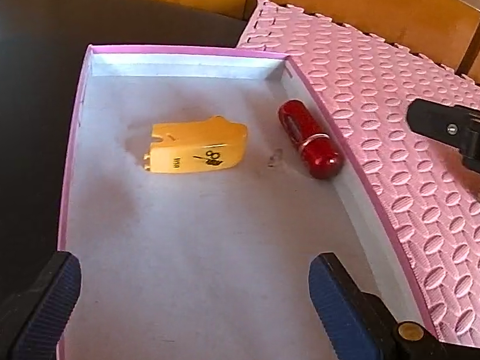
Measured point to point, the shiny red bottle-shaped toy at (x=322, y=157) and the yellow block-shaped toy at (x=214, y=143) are 3 inches apart.
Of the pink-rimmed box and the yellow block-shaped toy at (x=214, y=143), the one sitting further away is the yellow block-shaped toy.
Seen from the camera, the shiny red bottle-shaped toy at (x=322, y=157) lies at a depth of 10 inches.
